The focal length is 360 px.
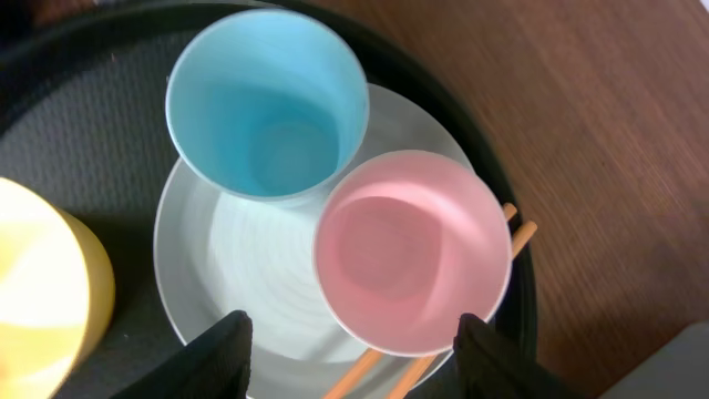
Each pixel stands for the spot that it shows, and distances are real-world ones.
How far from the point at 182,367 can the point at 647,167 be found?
1.051ft

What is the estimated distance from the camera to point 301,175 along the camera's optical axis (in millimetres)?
219

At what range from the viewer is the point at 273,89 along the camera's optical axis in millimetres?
185

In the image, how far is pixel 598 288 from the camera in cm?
24.1

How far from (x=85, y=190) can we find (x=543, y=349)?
0.979 feet

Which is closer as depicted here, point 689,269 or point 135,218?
point 135,218

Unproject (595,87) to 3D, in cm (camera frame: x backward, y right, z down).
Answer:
(-26.6, 18.2, -8.3)

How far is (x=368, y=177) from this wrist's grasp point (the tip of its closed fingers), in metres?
0.066

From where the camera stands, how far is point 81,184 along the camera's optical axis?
0.690 feet

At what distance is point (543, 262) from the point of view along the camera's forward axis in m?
0.239

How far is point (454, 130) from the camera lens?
0.748 feet

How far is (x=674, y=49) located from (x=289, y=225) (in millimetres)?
325

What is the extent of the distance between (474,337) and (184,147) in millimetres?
114

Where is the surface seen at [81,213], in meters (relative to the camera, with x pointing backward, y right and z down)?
(-0.208, -0.158, 0.009)

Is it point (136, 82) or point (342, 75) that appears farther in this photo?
point (136, 82)

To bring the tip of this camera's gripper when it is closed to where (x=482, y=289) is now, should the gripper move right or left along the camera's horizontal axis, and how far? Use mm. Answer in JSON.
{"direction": "right", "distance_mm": 53}

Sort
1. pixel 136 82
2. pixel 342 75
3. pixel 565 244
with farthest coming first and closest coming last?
pixel 565 244 > pixel 136 82 > pixel 342 75

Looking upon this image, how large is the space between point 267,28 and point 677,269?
1.010ft

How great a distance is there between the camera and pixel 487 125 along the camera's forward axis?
0.250 metres

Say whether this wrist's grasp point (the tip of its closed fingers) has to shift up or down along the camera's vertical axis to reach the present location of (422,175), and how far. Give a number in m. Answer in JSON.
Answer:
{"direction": "up", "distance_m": 0.045}

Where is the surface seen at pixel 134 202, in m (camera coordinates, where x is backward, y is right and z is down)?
(-0.212, -0.129, 0.002)

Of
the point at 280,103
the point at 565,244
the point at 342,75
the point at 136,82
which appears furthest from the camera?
the point at 565,244

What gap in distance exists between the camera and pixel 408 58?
229 millimetres

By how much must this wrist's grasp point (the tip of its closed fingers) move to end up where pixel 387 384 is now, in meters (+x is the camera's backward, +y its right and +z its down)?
(-0.101, 0.020, 0.067)

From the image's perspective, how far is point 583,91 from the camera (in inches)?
10.38

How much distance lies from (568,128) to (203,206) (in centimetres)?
25.4

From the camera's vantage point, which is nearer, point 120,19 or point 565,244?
point 120,19
